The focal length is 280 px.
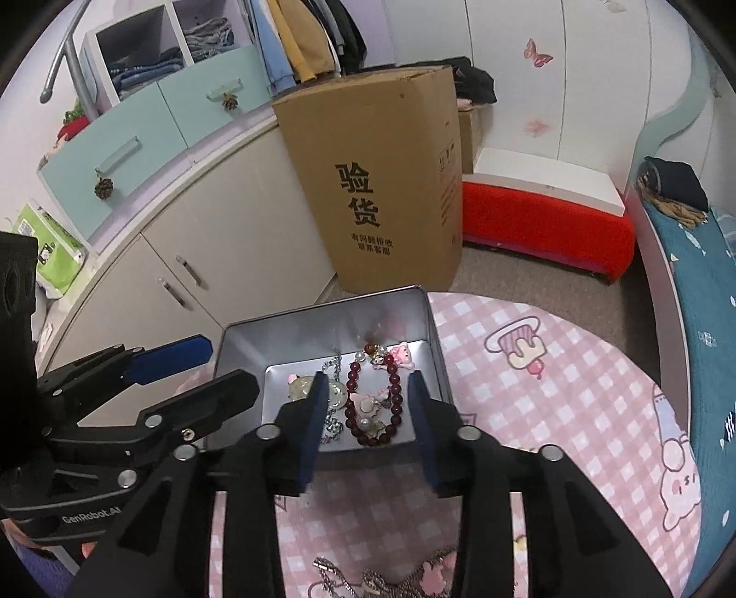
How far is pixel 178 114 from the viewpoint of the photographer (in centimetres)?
48.9

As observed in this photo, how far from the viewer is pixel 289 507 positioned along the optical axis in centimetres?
16.2

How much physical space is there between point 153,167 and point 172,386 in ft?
1.907

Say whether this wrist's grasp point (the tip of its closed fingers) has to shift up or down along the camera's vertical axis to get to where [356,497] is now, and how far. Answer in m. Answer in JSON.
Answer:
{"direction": "down", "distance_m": 0.091}

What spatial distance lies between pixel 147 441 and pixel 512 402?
8.18 inches

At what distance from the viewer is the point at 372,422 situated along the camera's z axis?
0.190m

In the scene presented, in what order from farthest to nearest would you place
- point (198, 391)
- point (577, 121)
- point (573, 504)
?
1. point (577, 121)
2. point (198, 391)
3. point (573, 504)

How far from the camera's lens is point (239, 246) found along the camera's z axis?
73.5cm

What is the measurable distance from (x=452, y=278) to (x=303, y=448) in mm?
1118

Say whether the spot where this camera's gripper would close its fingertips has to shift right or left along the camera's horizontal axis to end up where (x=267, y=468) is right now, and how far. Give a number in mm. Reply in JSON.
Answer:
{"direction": "left", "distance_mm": 28}

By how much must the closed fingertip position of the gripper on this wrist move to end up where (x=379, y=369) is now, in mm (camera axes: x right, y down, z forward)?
(6, 10, 85)

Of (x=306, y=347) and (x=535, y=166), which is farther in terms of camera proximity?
(x=535, y=166)

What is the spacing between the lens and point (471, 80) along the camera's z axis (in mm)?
703

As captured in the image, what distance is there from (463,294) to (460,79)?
92.5 centimetres

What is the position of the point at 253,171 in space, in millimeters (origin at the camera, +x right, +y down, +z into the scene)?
(-329, -388, 691)

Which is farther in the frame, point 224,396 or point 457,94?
point 457,94

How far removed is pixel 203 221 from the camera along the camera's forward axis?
0.605 metres

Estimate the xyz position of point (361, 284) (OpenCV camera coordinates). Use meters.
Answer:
(-0.034, -0.095, 1.153)

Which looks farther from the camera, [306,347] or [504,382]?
[306,347]

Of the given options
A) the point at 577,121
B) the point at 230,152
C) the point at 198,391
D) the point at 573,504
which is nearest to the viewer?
the point at 573,504

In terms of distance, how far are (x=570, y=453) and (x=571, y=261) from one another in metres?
1.127

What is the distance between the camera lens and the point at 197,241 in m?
0.609

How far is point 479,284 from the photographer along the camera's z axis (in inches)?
43.97

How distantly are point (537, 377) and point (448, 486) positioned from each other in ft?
0.526

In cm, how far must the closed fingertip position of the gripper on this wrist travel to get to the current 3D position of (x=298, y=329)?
8.6

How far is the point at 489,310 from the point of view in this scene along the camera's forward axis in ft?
0.741

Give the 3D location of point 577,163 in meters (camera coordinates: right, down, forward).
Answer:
(0.942, -0.655, 0.907)
